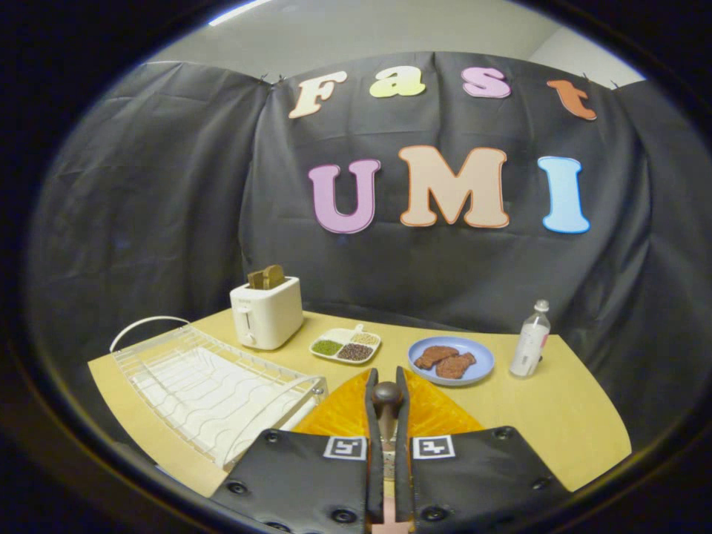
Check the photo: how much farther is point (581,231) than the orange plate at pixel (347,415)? ~406 mm.
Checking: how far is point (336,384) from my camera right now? ~439 mm.
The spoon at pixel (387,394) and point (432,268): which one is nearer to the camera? The spoon at pixel (387,394).
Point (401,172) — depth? ~736 mm.
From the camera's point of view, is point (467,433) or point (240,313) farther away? Point (240,313).
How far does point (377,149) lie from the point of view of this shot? ~763 mm.
